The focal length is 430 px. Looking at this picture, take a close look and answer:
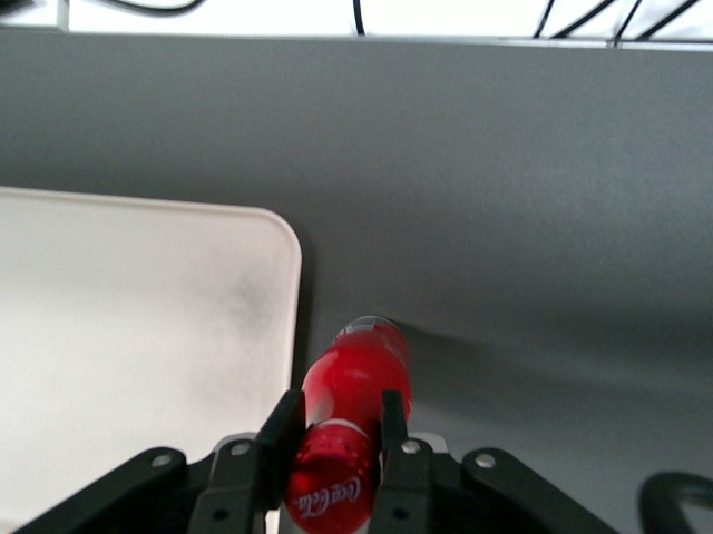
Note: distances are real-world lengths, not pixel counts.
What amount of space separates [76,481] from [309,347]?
0.216 metres

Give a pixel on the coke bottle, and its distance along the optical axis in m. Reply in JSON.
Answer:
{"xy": [351, 406], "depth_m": 0.146}

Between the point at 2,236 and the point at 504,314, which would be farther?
the point at 2,236

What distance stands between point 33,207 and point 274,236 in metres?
0.196

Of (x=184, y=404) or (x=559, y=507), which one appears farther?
(x=184, y=404)

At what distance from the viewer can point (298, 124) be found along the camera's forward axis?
12.05 inches

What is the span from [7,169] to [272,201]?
0.217 m

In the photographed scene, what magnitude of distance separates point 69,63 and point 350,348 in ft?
1.071

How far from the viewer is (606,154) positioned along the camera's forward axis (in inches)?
11.11

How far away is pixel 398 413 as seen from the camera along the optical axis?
13.1cm

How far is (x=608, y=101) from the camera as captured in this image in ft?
0.923

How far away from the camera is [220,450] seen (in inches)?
4.28

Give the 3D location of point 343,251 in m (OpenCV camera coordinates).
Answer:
(-0.013, -0.011, 0.304)

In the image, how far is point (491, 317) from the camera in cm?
29.2

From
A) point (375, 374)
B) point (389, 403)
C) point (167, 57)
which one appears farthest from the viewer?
point (167, 57)

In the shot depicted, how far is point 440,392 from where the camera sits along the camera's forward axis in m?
0.297

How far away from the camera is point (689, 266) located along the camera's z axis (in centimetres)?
27.7

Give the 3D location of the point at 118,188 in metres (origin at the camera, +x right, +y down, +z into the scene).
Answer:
(-0.184, -0.060, 0.323)
